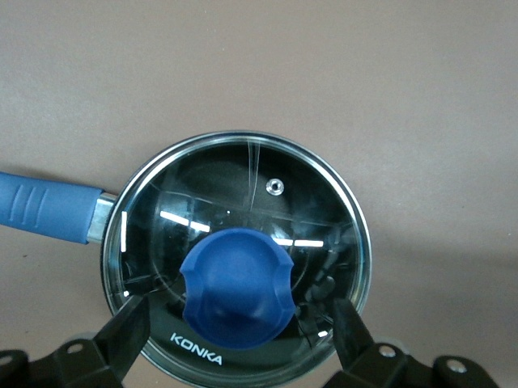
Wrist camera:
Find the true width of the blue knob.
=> approximately 5.3 cm
